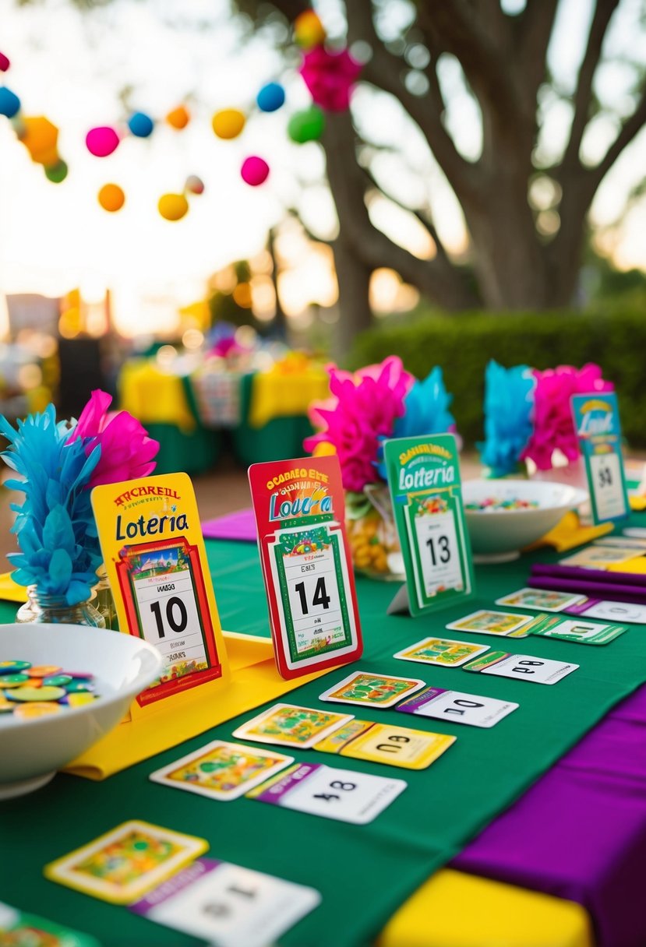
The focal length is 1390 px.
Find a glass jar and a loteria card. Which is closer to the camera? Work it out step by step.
Glass jar: at (374, 534), depth ≈ 134.0 cm
Loteria card: at (162, 579), depth ≈ 105.3 cm
Comparison: 105.3 < 134.0
Answer: loteria card
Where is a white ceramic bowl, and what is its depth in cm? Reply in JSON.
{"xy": [514, 522], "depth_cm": 136.1}
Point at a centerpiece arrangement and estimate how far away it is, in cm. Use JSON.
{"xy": [363, 450], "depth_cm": 132.1}
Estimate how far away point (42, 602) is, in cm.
105.2
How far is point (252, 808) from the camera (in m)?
0.904
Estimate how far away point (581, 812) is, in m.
0.886
